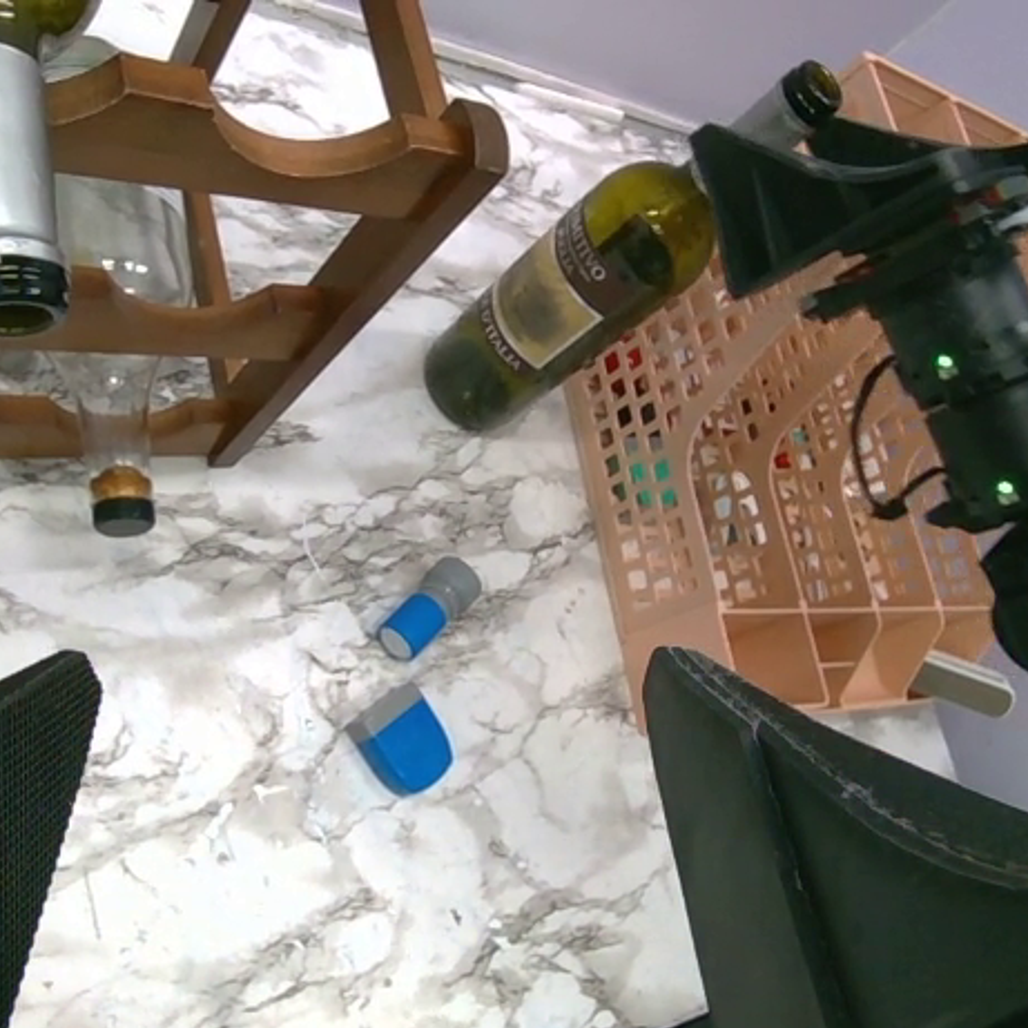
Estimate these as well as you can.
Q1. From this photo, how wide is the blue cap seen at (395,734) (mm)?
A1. The width across the blue cap seen at (395,734) works out to 45 millimeters.

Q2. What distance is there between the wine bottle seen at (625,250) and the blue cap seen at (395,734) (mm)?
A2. The wine bottle seen at (625,250) and the blue cap seen at (395,734) sit about 281 millimeters from each other.

